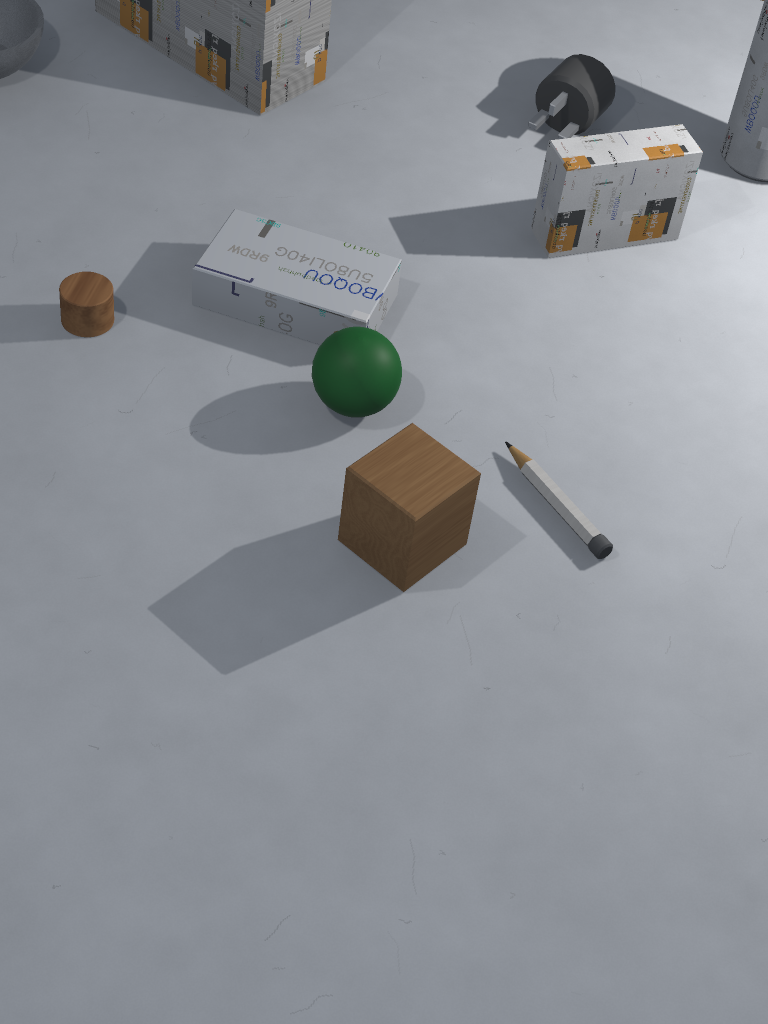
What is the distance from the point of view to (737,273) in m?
1.02

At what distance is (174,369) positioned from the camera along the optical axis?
0.92 meters

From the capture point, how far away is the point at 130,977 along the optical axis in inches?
26.62

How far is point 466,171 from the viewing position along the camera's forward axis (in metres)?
1.06

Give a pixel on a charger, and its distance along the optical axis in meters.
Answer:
(574,96), 1.076 meters

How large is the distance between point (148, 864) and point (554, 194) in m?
0.48

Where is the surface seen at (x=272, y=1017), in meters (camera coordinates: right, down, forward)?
(-0.045, 0.203, 0.671)

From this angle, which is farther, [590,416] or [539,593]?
[590,416]

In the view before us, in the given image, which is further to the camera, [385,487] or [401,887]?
[385,487]

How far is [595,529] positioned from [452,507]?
88 millimetres

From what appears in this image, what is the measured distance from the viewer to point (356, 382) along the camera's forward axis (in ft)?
2.85

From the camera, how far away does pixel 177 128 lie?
1064 mm

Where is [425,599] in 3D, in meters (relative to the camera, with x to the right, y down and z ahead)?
(0.021, 0.043, 0.824)

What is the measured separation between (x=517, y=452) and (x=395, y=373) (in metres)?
0.08

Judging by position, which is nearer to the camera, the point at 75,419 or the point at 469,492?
the point at 469,492

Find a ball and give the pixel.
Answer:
(356, 372)

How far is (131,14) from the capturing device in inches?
44.04

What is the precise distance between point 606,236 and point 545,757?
1.243 feet

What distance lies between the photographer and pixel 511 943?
70.3cm
